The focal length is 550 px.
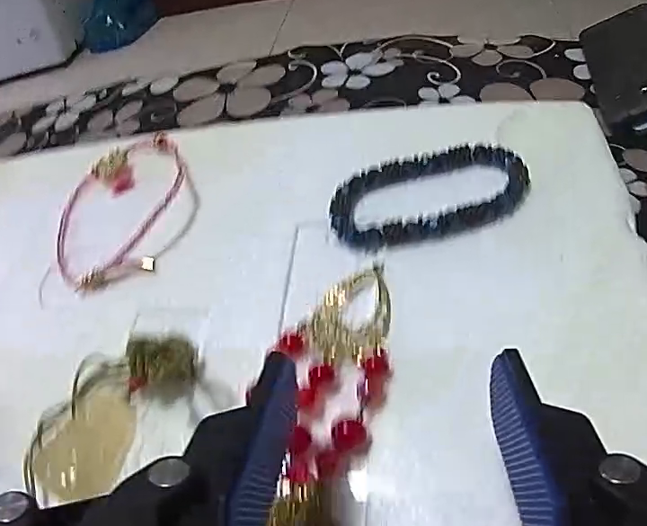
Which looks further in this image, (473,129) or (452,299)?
(473,129)

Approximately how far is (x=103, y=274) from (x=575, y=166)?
0.183 m

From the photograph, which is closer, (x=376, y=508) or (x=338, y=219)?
(x=376, y=508)

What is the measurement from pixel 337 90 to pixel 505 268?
0.962 ft

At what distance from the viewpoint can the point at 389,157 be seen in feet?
0.694

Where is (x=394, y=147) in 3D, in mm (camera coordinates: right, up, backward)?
(28, 46, -215)

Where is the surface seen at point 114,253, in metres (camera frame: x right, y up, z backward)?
(-0.082, 0.003, -0.207)

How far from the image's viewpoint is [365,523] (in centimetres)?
12.7

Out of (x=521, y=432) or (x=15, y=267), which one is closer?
(x=521, y=432)

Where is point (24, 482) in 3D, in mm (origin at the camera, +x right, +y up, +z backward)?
(-97, -70, -149)

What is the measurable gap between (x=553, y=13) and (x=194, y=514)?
1.546 metres

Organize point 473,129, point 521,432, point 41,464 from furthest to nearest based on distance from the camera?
point 473,129 > point 41,464 > point 521,432

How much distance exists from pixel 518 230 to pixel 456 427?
73 mm

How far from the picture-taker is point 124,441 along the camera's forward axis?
5.94 inches

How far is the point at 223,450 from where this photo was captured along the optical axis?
89 millimetres

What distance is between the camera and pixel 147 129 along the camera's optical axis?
443 mm

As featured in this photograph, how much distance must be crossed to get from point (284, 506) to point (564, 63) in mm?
400

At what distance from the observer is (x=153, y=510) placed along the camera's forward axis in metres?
0.072

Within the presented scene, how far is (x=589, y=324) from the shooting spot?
0.148 m

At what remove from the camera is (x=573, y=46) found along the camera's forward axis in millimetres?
414

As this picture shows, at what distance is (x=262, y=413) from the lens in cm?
10.0

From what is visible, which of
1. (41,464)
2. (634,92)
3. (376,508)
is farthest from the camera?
(634,92)
